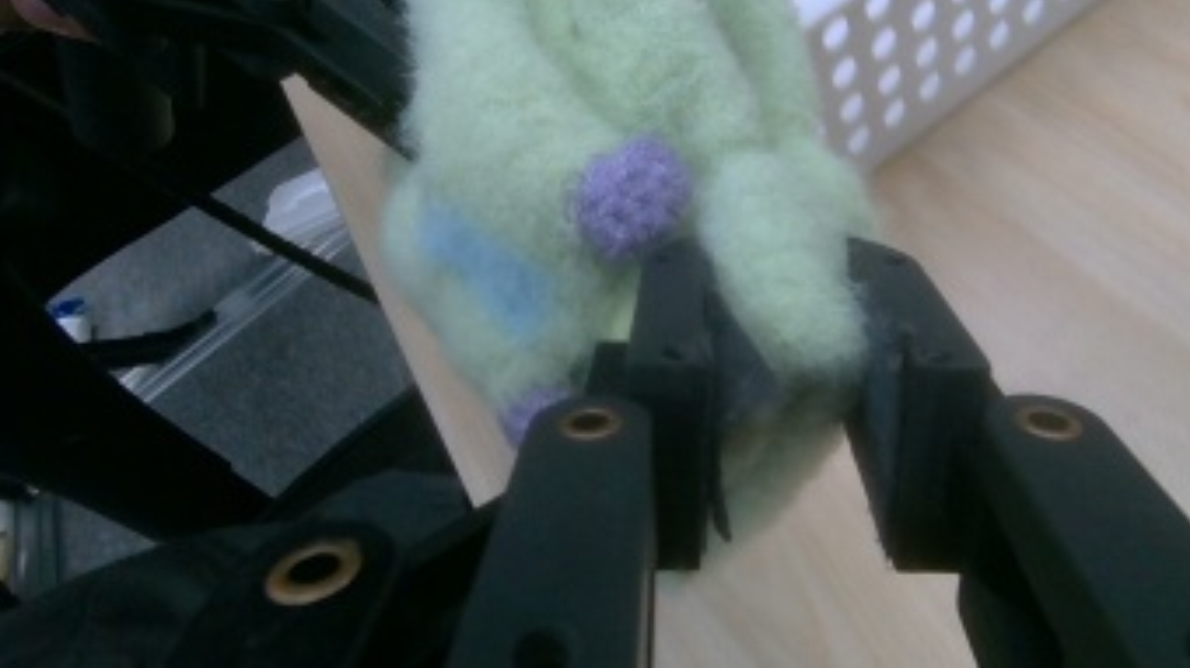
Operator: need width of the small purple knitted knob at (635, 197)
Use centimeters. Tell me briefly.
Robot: In reality, the small purple knitted knob at (635, 197) is 1.4 cm wide.
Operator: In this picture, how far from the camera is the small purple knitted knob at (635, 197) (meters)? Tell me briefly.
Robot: The small purple knitted knob at (635, 197) is at a depth of 0.084 m.
